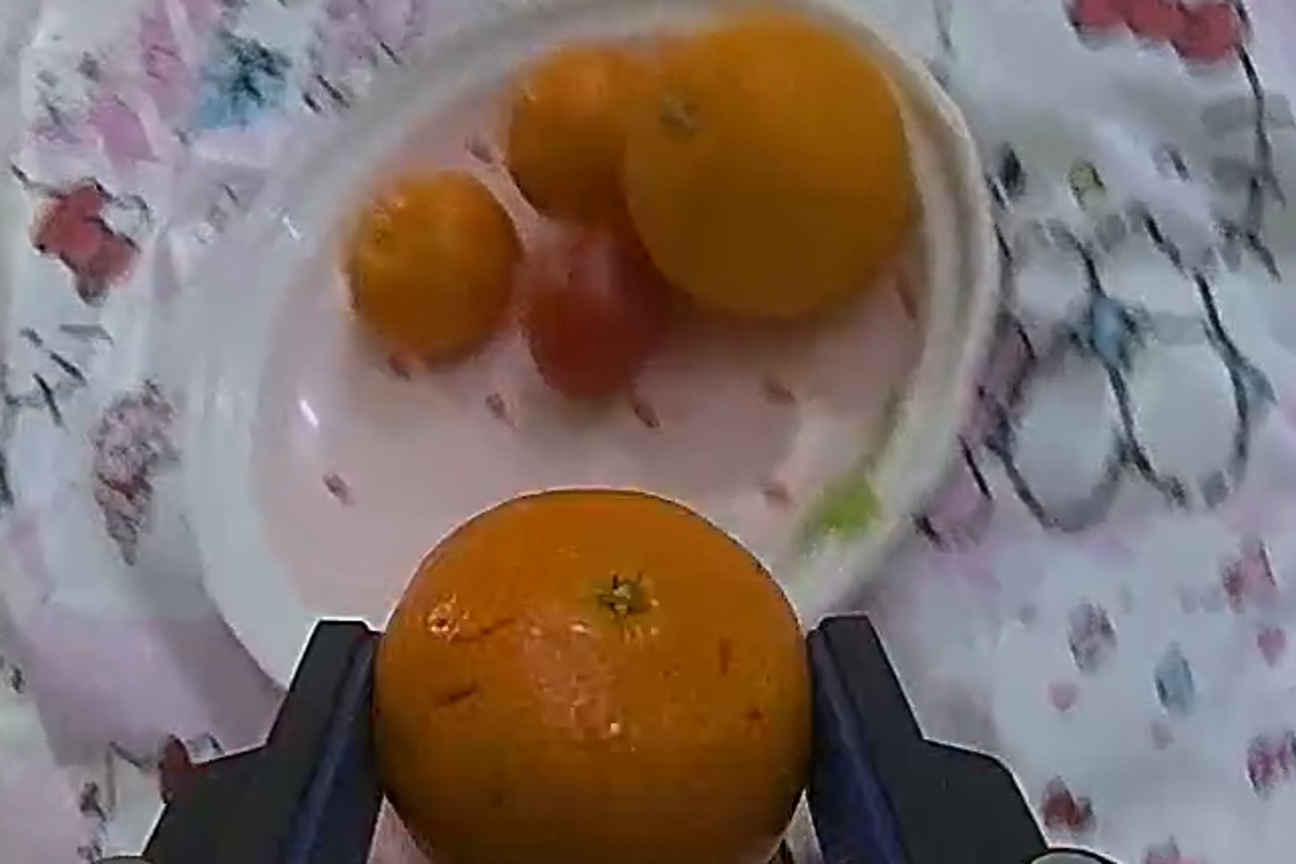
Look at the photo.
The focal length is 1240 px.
**Should the camera pan left to bring the tangerine at column 437, row 250 to the centre of the shot?**
Yes

**If y increases upward from the bottom of the image, is the y of the orange at column 593, row 676 minus the y of the tangerine at column 437, row 250 positive or negative?**
Negative

**Is it correct to say that the red tomato at column 593, row 296 sits nearer to the camera than the orange at column 593, row 676?**
No

